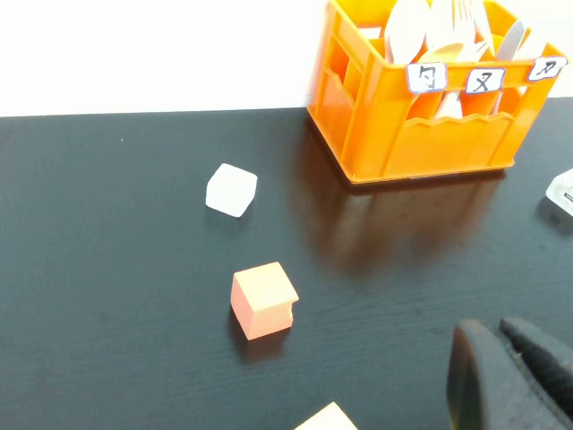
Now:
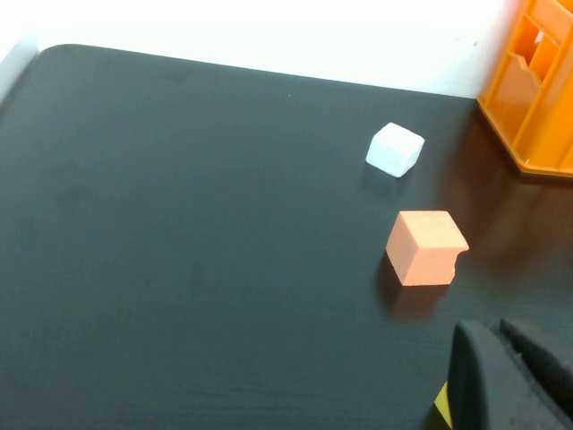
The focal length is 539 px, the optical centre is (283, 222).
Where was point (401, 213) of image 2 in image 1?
[235, 275]
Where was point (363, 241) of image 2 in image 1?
[209, 299]
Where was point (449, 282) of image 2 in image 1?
[290, 325]
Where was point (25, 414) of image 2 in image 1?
out of view
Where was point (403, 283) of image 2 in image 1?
[248, 338]
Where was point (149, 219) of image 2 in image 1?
out of view
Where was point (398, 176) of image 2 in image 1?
[239, 216]
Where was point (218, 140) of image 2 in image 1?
[50, 212]
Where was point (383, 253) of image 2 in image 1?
[229, 307]
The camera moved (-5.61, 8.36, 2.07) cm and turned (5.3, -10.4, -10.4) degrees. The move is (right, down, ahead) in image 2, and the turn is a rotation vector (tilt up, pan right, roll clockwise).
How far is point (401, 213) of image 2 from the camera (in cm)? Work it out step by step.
Match in image 1: (235, 275)
Lens distortion: small
Corrected for the turn = (235, 275) rotated by (-5.3, 10.4, 10.4) degrees = (319, 325)
Shift in y = 325 - 213 = 112 px
Pixels from centre = 325 - 222 = 103 px
Depth = (focal length * move down - pixels from centre * move ahead) / shift = (539 * 8.36 - 103 * 2.07) / 112 = (4506.04 - 213.21) / 112 = 4292.83 / 112 = 38.3 cm
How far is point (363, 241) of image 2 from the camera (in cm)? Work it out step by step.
Match in image 1: (209, 299)
Lens distortion: small
Corrected for the turn = (209, 299) rotated by (-5.3, 10.4, 10.4) degrees = (289, 344)
Shift in y = 344 - 241 = 103 px
Pixels from centre = 344 - 222 = 122 px
Depth = (focal length * move down - pixels from centre * move ahead) / shift = (539 * 8.36 - 122 * 2.07) / 103 = (4506.04 - 252.54) / 103 = 4253.5 / 103 = 41.3 cm
